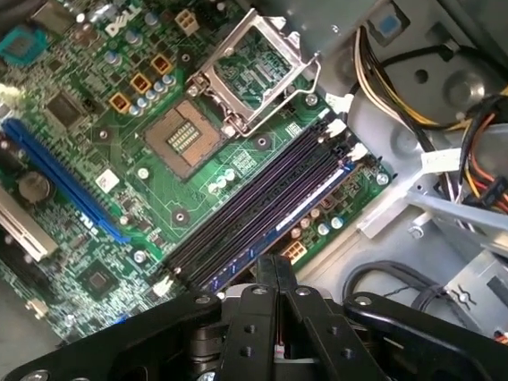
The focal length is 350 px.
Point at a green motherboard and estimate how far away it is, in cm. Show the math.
Location: (101, 98)
Edges: (22, 65), (213, 214)
Span in the image = sqrt((213 - 22)^2 + (214 - 65)^2) = 242 px
Real span ≈ 16.0 cm
Distance from the camera = focal length * real span / span in the image = 350 * 16.0 / 242 = 23.1 cm
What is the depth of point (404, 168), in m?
0.248
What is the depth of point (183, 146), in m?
0.234
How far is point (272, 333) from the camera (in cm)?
9.0
